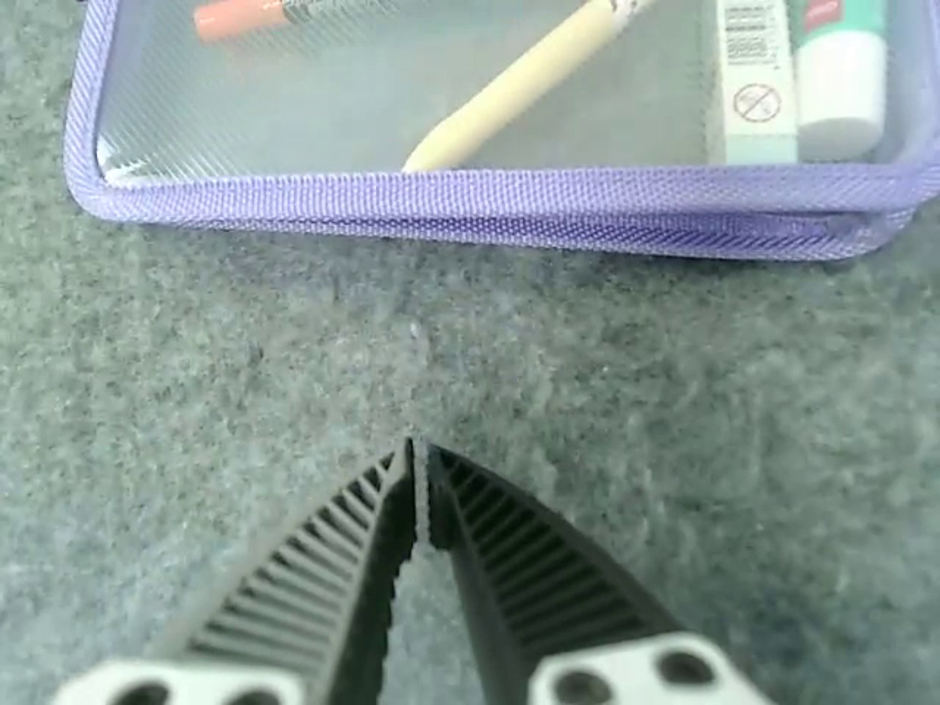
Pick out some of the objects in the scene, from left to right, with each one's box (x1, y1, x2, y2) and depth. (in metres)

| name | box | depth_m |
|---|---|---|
| purple mesh pencil case | [65, 0, 940, 260] | 0.187 |
| cream marker | [402, 0, 655, 172] | 0.173 |
| white glue stick | [793, 0, 889, 162] | 0.147 |

